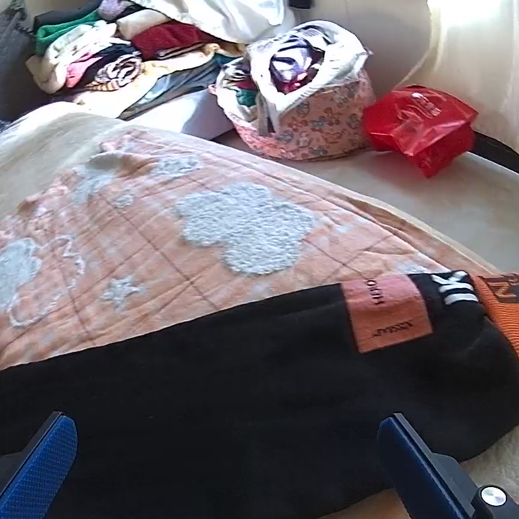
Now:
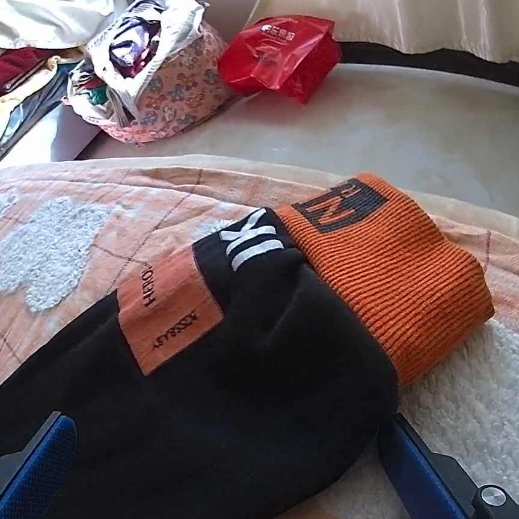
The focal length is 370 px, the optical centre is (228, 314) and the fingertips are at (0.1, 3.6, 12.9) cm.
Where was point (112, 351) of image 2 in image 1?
[335, 327]
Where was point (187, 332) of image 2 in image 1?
[402, 333]
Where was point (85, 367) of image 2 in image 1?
[305, 331]
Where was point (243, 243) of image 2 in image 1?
[453, 289]
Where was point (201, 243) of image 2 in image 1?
[415, 276]
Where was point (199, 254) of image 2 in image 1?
[419, 284]
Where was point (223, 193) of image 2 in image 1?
[420, 246]
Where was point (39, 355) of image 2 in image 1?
[247, 309]
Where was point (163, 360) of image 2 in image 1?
[379, 346]
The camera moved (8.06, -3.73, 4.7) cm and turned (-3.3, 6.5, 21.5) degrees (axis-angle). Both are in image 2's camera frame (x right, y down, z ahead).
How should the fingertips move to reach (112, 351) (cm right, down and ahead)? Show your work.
Same point in image 1: (335, 327)
Lens distortion: small
With the camera's turn undone = (335, 327) rotated by (3.3, -6.5, -21.5) degrees = (285, 275)
Disparity in x = 285 - 112 = 173 px
Pixels from centre = 285 - 228 = 57 px
Depth = (focal length * move right - pixels from centre * move ahead) / disparity = (370 * 8.06 - 57 * 4.7) / 173 = (2982.2 - 267.9) / 173 = 2714.3 / 173 = 15.7 cm
Right of the camera: about -5.1 cm
Down from the camera: about 1.6 cm
Offset = (right, down, depth) - fingertips = (-5.1, 1.6, 15.7) - (0.1, 3.6, 12.9) = (-5.2, -2.0, 2.8) cm
Would closing now pinch that exact spot? no
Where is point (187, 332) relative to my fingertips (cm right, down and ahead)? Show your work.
Same point in image 1: (402, 333)
Lens distortion: too large to triangulate
Depth by eye: about 13.7 cm
Right of the camera = (x - centre x) * depth / focal length = (187 - 228) * 13.7 / 370 = -1.5 cm
Down from the camera = (y - centre y) * depth / focal length = (332 - 314) * 13.7 / 370 = 0.7 cm
Offset = (right, down, depth) - fingertips = (-1.5, 0.7, 13.7) - (0.1, 3.6, 12.9) = (-1.6, -2.9, 0.8) cm
Would closing now pinch that exact spot? no
